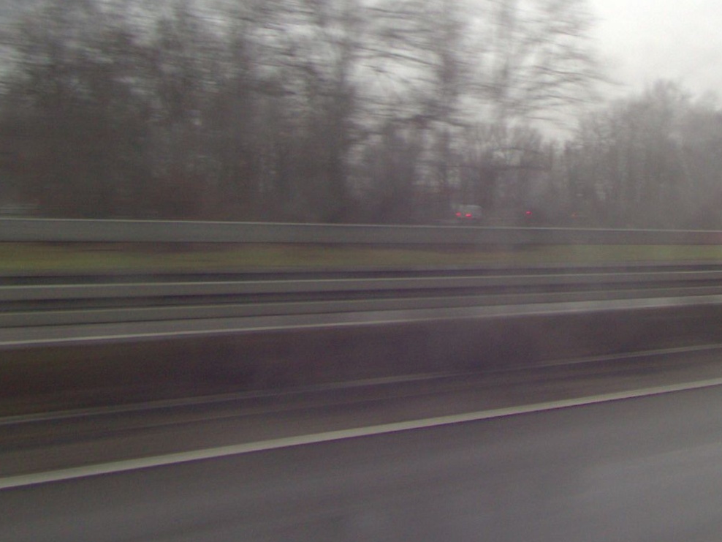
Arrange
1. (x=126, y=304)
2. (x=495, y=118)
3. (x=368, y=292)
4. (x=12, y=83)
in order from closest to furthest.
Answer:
(x=126, y=304), (x=368, y=292), (x=12, y=83), (x=495, y=118)

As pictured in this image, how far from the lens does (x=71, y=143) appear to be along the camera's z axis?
1222 inches

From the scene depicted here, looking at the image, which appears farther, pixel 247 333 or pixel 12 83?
pixel 12 83

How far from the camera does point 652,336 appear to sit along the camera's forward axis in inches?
298

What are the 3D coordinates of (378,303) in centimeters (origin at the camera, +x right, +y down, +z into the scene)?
(20, 30, 728)

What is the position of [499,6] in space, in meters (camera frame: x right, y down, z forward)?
(0.29, -0.53, 1.44)

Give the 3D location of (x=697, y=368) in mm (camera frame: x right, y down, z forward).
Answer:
(3518, 997, 7171)

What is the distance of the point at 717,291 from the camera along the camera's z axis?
1031 centimetres

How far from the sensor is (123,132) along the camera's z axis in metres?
32.2

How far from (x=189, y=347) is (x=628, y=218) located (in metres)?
5.31

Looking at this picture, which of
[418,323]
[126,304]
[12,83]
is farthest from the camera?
[12,83]

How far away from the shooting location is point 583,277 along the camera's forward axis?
8178 mm

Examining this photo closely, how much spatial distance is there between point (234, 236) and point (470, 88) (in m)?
24.8

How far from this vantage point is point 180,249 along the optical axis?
6.83 meters

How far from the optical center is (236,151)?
4771cm

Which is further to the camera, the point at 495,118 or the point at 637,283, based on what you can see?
the point at 495,118

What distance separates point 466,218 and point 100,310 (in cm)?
364

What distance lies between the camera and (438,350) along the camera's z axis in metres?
6.69

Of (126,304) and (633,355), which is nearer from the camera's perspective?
(126,304)

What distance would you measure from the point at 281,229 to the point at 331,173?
2688cm

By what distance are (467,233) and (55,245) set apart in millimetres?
3881

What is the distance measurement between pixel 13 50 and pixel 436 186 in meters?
23.0

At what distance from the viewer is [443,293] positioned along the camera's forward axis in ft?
24.8
